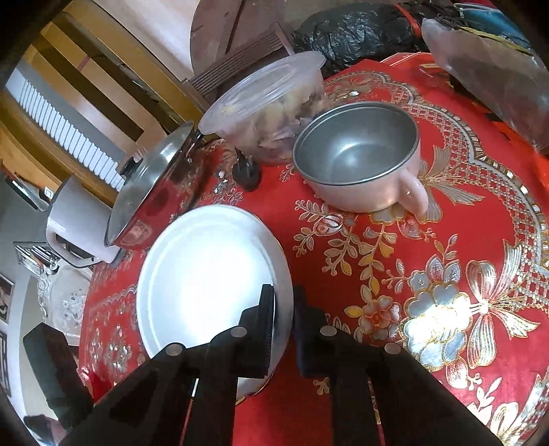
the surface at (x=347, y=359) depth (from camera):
64 millimeters
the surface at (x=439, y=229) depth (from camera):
119 millimeters
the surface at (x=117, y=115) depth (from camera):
624 millimeters
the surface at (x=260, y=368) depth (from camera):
66 millimeters
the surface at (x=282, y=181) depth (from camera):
228 millimeters
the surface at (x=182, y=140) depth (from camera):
319 millimeters
